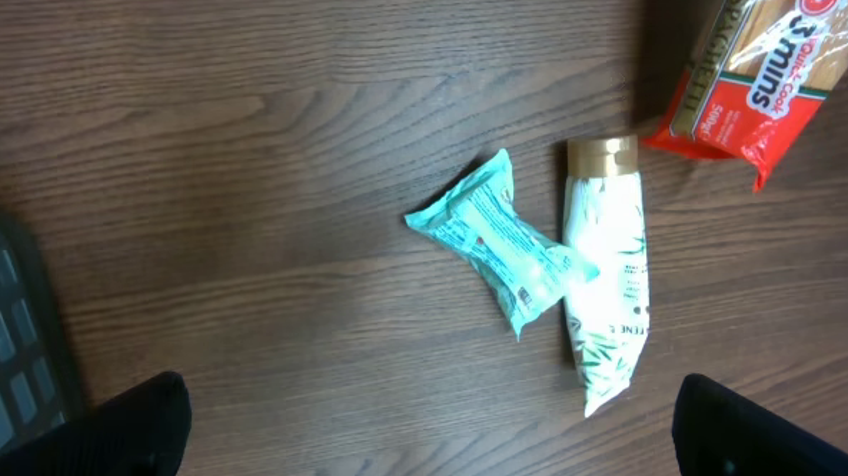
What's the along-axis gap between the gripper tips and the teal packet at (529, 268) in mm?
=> 214 millimeters.
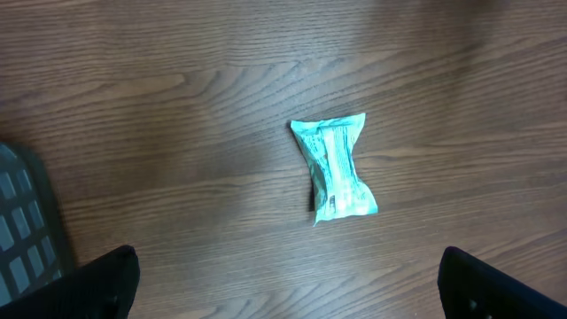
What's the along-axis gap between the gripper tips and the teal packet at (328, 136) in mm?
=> 244 millimeters.
